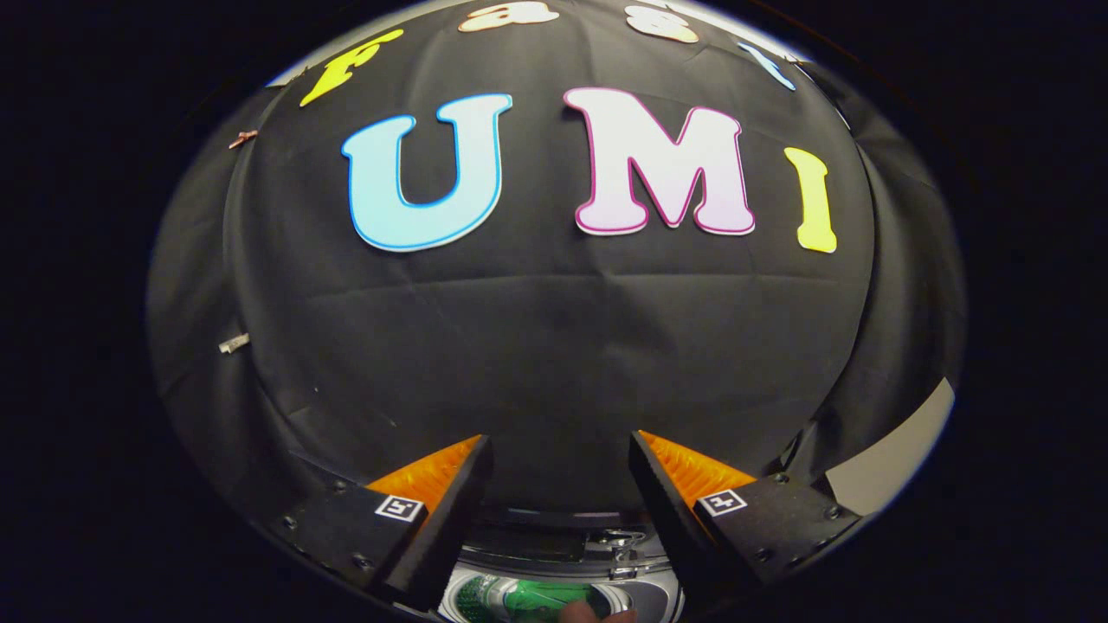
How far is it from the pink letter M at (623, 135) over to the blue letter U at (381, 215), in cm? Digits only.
42.9
